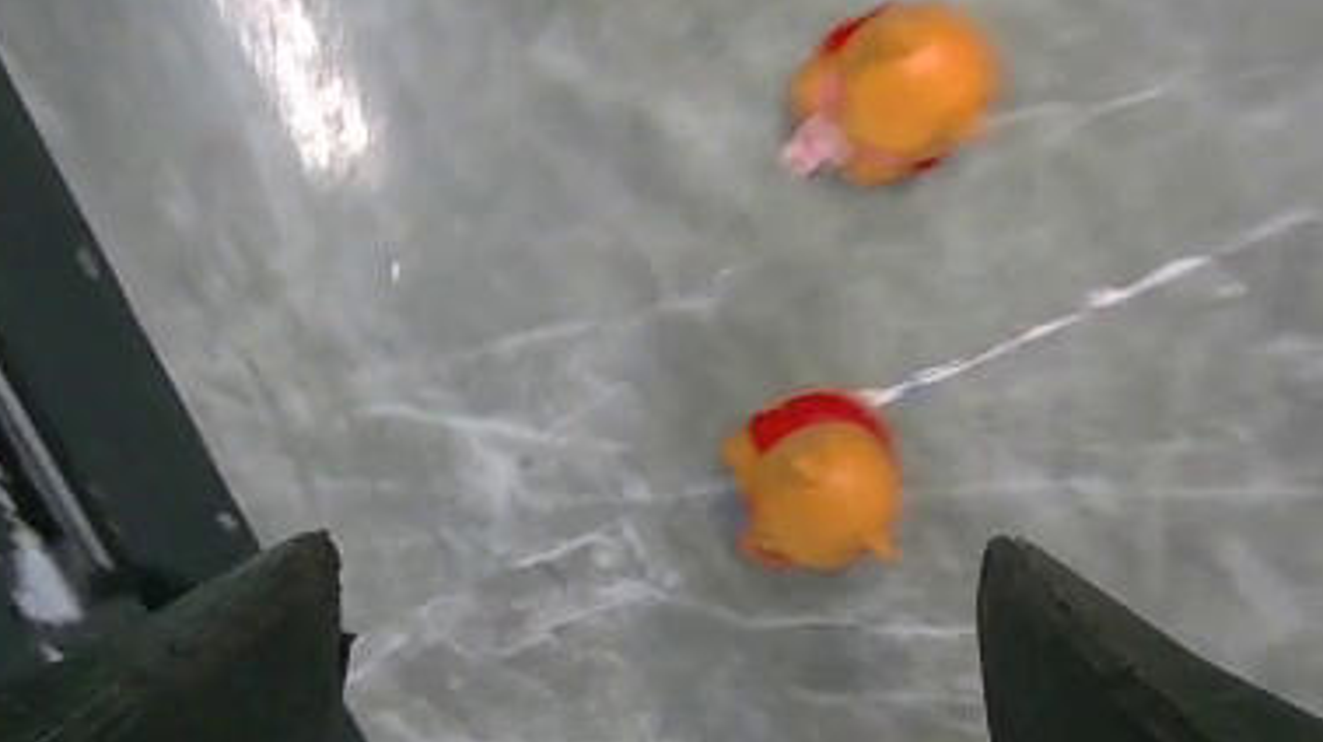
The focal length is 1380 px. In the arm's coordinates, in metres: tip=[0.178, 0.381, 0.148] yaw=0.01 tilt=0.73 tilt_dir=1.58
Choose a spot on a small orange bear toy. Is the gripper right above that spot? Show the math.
Small orange bear toy: pixel (813, 460)
Spot straight below the gripper: (686, 409)
Error right in the image ~ 0.022 m
Error up in the image ~ -0.002 m
Image right, in the arm's axes = (cos(yaw), sin(yaw)) = (cos(0.01), sin(0.01)) = (1.000, 0.010)
Image up, in the arm's axes = (-sin(yaw), cos(yaw)) = (-0.010, 1.000)
Move = error right * image right + error up * image up = 0.022 * (1.000, 0.010) + (-0.002) * (-0.010, 1.000) = (0.022, -0.002) m
Goal = tip + move = (0.178, 0.381) + (0.022, -0.002) = (0.200, 0.379) m
Length of the move = sqrt(0.022**2 + (-0.002)**2) = 0.022 m
Lined up (within 0.02 m)? 0.022 >= 0.02, so no
